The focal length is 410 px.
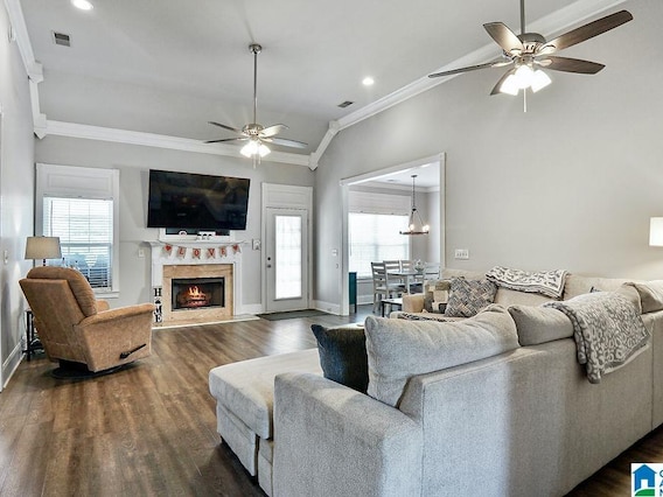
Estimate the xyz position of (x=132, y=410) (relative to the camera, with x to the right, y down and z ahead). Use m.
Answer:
(-1.54, 1.26, 3.22)

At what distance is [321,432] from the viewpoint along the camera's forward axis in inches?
60.1

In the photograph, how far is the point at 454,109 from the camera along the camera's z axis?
16.9 ft

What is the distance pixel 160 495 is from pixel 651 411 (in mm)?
2955

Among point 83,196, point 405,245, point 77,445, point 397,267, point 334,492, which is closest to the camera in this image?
point 334,492

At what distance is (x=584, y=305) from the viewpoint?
213 centimetres

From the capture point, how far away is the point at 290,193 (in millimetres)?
7896

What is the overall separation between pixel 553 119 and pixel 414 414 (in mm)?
3891

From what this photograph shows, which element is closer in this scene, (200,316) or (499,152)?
(499,152)

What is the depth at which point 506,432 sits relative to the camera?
1.63m

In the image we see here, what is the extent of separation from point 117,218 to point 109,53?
2500 mm

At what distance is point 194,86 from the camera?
5834 mm

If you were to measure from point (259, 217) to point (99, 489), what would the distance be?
5754 mm

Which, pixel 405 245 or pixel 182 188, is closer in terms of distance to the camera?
pixel 182 188

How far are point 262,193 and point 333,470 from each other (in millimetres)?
6570

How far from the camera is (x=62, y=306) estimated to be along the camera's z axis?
386cm

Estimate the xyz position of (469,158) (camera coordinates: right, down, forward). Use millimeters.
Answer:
(1723, -1125, 4996)

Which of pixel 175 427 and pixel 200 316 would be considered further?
pixel 200 316

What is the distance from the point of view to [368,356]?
154 centimetres

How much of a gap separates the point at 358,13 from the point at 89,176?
4658 mm

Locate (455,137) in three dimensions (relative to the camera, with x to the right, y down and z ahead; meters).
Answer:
(1.60, -1.43, 5.16)

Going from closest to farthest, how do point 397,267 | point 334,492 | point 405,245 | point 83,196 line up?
point 334,492
point 83,196
point 397,267
point 405,245

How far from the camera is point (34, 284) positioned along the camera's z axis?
3859 mm
